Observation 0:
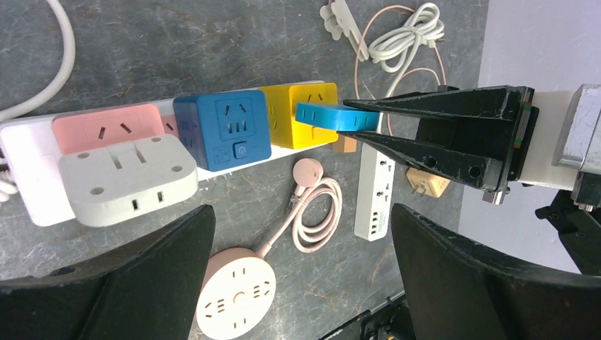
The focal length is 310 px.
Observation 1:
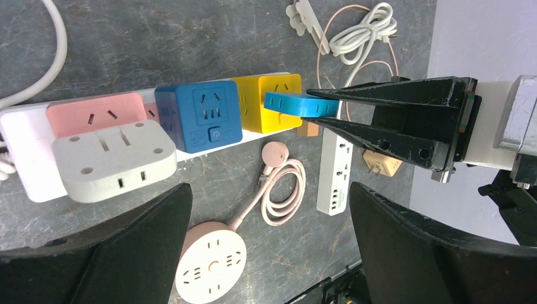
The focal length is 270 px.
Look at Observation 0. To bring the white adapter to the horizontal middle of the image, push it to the right.
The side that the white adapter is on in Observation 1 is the left.
